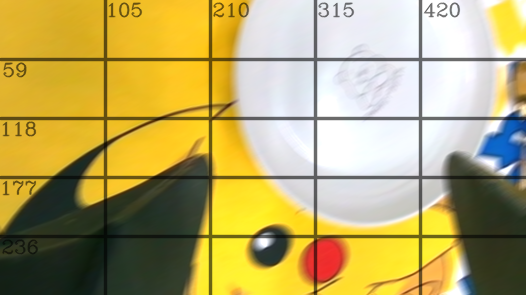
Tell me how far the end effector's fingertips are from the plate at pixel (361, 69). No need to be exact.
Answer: Roughly 15 cm.
